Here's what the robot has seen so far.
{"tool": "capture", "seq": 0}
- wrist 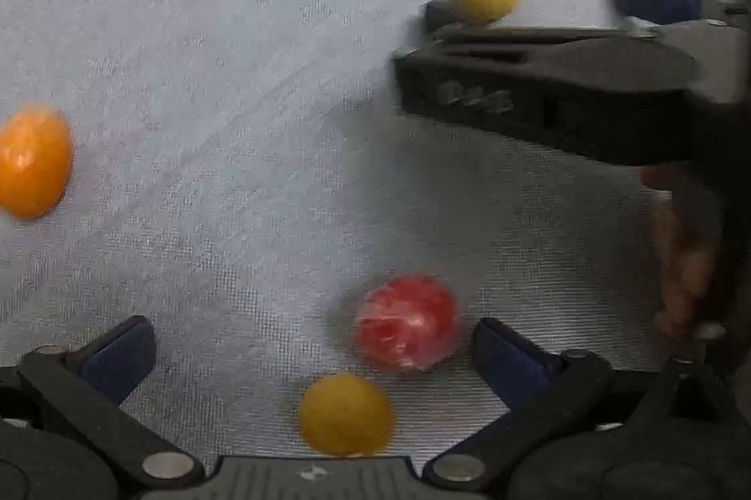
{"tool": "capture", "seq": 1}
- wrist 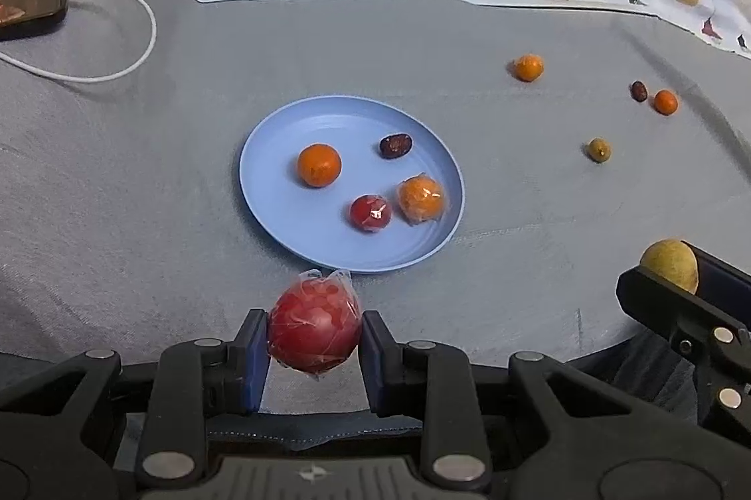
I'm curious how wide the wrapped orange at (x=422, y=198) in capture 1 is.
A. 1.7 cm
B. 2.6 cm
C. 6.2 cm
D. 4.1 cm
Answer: D. 4.1 cm
